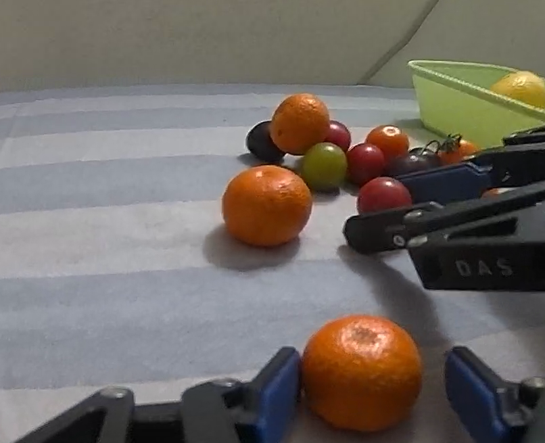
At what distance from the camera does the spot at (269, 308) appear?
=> About 19.5 cm.
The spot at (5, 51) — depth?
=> Somewhere near 45.9 cm.
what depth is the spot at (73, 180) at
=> Somewhere near 28.0 cm.
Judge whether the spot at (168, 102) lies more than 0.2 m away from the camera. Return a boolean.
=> True
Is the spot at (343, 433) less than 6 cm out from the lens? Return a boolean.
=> False
